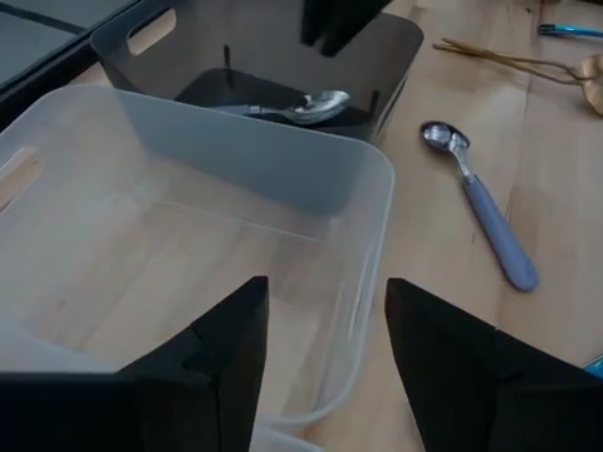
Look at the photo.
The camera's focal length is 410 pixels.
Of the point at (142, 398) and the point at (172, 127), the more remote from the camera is the point at (172, 127).
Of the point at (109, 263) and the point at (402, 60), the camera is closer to the point at (109, 263).
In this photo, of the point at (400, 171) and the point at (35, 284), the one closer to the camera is the point at (35, 284).
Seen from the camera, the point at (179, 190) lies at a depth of 29 centimeters.
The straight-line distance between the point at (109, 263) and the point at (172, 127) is 9 centimeters.
